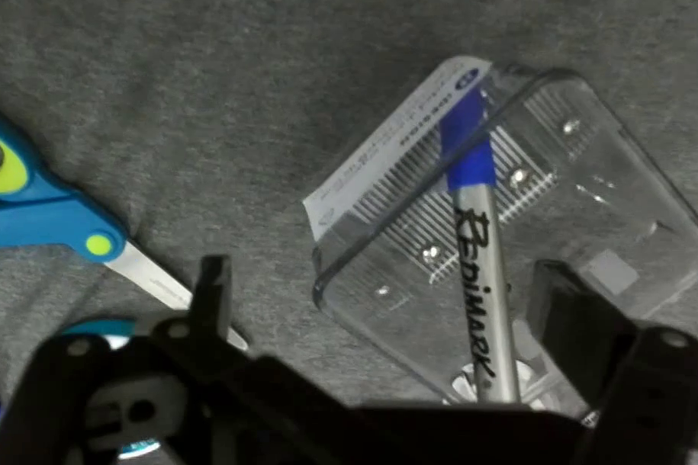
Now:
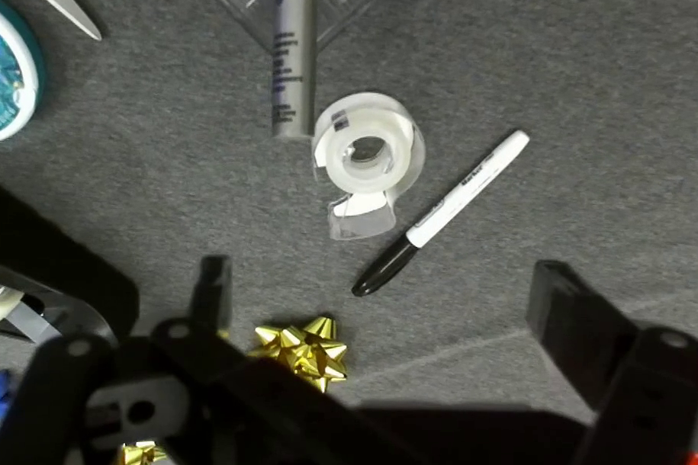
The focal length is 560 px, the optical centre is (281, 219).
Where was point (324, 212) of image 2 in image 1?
hidden
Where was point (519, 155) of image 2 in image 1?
hidden
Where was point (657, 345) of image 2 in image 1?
on the gripper
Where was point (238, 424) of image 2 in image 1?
on the gripper
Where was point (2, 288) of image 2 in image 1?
out of view
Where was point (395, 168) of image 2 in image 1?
hidden
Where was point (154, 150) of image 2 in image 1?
hidden
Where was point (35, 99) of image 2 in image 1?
hidden
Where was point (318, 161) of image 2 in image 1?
hidden
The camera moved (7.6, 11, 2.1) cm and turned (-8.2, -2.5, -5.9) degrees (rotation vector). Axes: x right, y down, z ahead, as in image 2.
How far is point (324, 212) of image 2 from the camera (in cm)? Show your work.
Match in image 1: hidden, so can't triangulate
Depth by eye ~ 33.1 cm
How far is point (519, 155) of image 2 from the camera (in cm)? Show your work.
Match in image 1: hidden, so can't triangulate
Depth by eye ~ 31.4 cm
